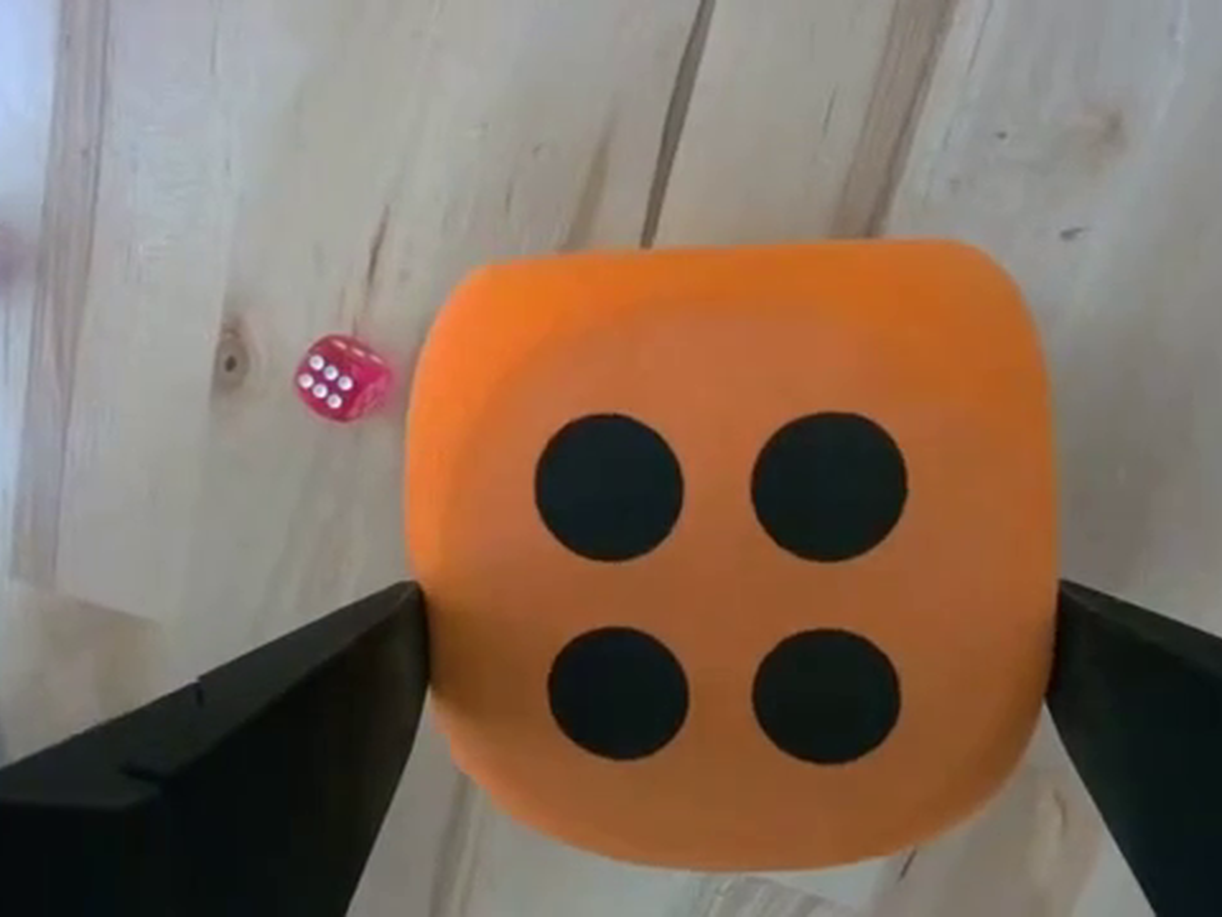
is the orange die near (731,500) over 5 inches wide
no
How far into the scene is the orange die near (731,500), counting from the camera?
4 inches
